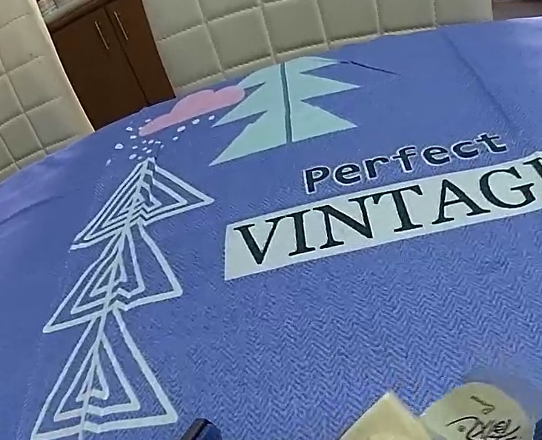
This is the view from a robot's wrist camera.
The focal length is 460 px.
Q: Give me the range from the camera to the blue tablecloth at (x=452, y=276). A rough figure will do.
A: 0.16m
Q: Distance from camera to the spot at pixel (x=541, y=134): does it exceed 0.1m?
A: Yep
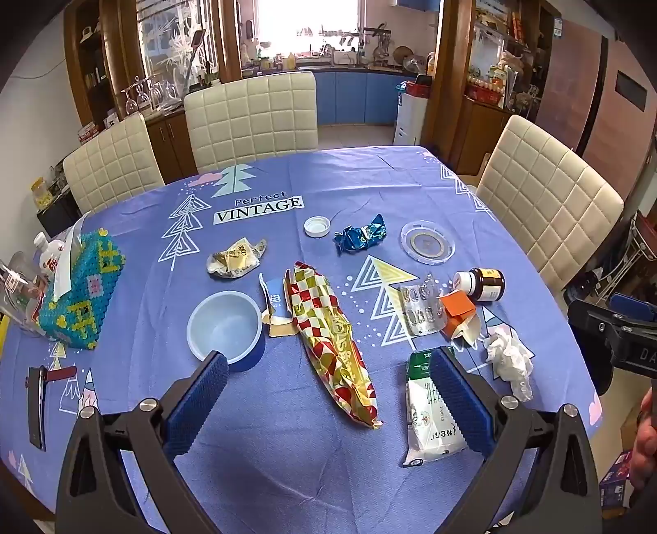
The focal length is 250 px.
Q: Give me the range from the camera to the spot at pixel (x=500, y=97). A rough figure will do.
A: 1.14m
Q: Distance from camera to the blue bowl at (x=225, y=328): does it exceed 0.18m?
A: Yep
